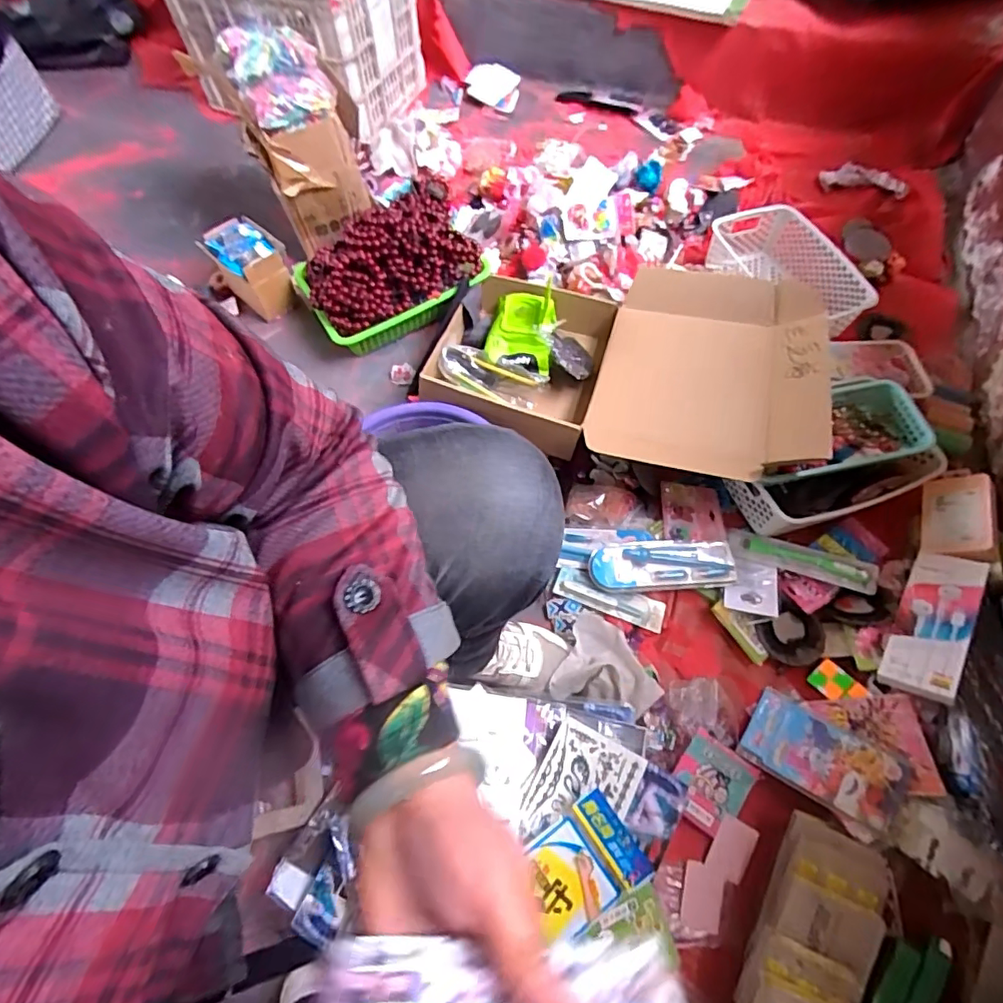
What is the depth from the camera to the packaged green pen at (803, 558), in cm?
78.4
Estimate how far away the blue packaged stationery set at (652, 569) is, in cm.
78.3
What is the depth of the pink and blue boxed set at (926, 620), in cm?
68.9
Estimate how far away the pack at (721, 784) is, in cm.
66.7
